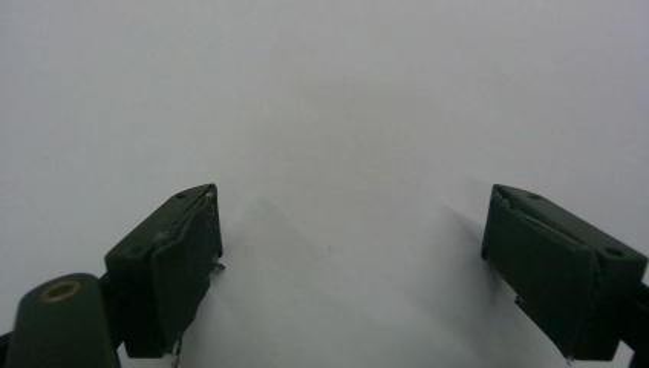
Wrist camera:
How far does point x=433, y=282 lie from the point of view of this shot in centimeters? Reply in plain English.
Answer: Looking through the camera, point x=433, y=282 is about 10 cm away.
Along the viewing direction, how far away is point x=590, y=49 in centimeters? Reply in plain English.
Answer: Point x=590, y=49 has a depth from the camera of 15 cm.
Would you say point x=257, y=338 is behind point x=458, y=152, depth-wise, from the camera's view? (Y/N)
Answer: N
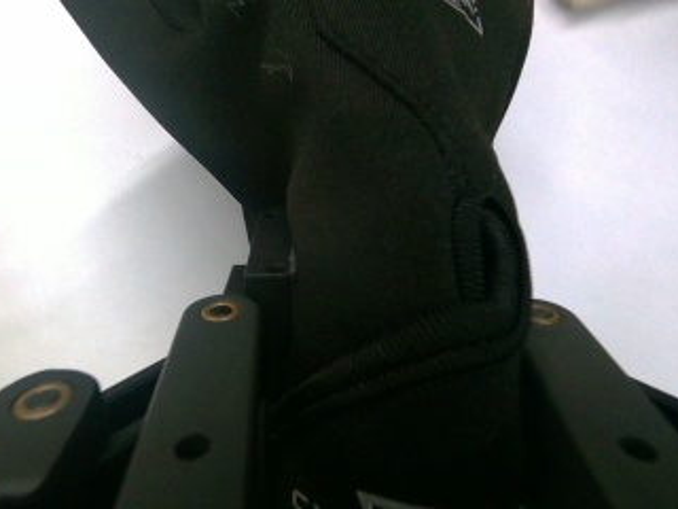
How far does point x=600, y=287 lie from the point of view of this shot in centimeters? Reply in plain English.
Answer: Looking through the camera, point x=600, y=287 is about 16 cm away.
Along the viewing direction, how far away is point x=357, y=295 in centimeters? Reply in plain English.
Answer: Point x=357, y=295 has a depth from the camera of 7 cm.
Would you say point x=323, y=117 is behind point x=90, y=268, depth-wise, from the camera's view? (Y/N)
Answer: N
